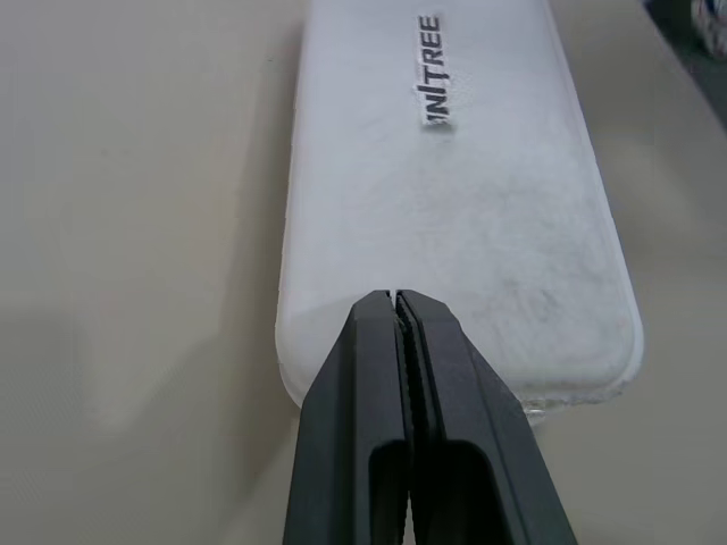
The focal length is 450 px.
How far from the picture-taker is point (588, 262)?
0.342ft

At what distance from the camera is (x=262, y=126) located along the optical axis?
6.26 inches

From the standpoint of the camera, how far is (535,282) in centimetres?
10.1

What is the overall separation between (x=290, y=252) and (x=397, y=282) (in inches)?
1.08

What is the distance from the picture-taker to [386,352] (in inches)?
2.73

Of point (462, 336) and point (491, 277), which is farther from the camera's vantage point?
point (491, 277)

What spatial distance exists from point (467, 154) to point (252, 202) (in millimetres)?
68

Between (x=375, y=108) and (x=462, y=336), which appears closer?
(x=462, y=336)

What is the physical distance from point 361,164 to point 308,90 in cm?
3.4

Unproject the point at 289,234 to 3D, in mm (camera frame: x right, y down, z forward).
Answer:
(-18, -10, 114)

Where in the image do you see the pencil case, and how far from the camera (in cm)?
[453, 193], 11.3 cm

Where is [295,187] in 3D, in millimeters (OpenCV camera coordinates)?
(-18, -23, 119)

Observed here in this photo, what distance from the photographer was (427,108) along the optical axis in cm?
12.6

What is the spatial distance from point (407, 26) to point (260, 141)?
0.201 ft

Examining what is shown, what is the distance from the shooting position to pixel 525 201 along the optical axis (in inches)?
4.41

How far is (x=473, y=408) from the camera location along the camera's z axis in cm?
6.2

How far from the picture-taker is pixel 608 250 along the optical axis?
0.349ft
